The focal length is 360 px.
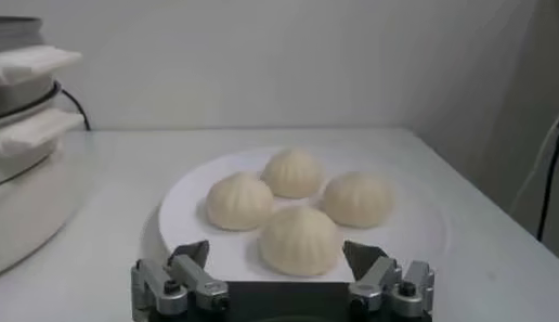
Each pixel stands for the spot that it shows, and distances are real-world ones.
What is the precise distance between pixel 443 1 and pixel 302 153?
41.8 cm

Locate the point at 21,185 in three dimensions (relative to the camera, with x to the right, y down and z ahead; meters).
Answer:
(-0.242, 0.023, 0.317)

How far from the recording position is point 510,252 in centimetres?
39.1

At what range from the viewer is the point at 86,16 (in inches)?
23.58

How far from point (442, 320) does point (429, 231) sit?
0.334ft

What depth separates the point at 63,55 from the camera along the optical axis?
1.053 feet

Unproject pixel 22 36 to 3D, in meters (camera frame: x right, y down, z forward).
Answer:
(-0.232, -0.112, 0.305)

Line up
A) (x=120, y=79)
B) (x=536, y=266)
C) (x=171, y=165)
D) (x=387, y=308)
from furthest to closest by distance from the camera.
(x=120, y=79) > (x=171, y=165) > (x=536, y=266) > (x=387, y=308)

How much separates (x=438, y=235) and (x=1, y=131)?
415mm

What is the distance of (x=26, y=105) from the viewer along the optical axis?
0.31m

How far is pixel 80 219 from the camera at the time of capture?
0.41 metres

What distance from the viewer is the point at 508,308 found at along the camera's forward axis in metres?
0.32

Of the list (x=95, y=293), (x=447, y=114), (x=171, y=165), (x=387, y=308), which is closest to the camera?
(x=387, y=308)

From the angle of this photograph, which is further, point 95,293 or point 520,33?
point 520,33

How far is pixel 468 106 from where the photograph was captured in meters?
0.74

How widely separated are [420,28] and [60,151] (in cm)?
62.0

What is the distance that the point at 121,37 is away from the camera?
0.61 meters

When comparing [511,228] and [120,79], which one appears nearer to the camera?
[511,228]

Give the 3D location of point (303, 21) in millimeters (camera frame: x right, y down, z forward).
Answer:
(42, -248, 635)

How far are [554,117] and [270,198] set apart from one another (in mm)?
704

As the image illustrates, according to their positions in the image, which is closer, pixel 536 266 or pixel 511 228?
pixel 536 266

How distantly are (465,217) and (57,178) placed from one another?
48.0 centimetres

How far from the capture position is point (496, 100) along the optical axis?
0.74 meters
